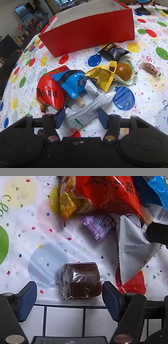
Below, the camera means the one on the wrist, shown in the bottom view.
When you look at this photo, can you tell me which of the two, the brown wrapped cake @ column 78, row 284 or the purple sweet @ column 98, row 224, is positioned farther away from the camera that took it?
purple sweet
How far is the purple sweet @ column 98, row 224 away from the brown wrapped cake @ column 78, row 284, in cm? Number only.
7.1
Planning a pinch grasp on the brown wrapped cake @ column 78, row 284: how wide is it, in cm? Number only.
3.0
